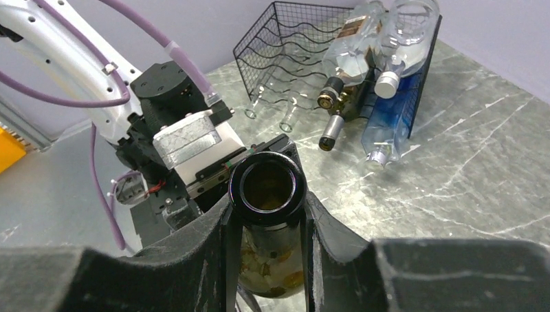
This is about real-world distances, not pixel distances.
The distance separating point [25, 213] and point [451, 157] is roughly 88 cm.
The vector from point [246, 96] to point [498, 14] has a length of 57 cm.
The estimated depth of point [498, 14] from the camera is 60 cm.
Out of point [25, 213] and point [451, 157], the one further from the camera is point [25, 213].
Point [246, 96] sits 75 cm from the camera.
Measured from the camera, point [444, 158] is 55 cm away.
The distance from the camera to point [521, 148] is 53 cm.
